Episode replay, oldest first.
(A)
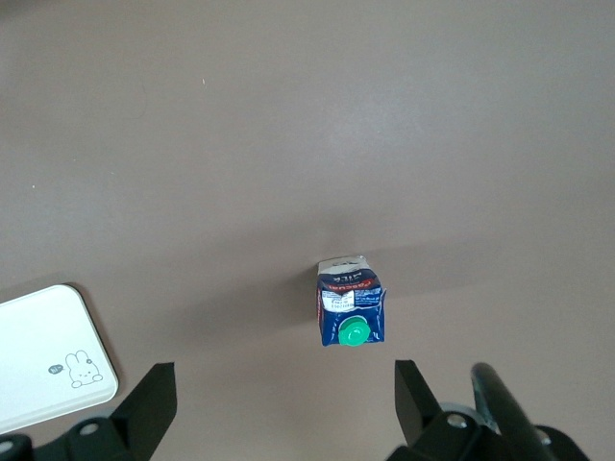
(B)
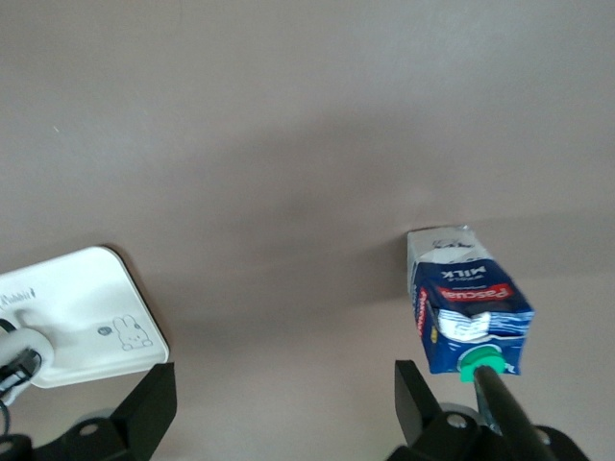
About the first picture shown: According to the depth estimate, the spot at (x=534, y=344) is 60.1 cm from the camera.
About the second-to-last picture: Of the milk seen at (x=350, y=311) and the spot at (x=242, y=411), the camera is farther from the spot at (x=242, y=411).
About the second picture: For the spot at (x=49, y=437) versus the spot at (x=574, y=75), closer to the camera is the spot at (x=574, y=75).
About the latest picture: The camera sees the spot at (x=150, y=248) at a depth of 52.7 cm.
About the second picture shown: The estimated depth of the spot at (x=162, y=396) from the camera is 13.5 cm.
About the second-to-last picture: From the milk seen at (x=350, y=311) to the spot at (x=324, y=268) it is 14.8 cm.
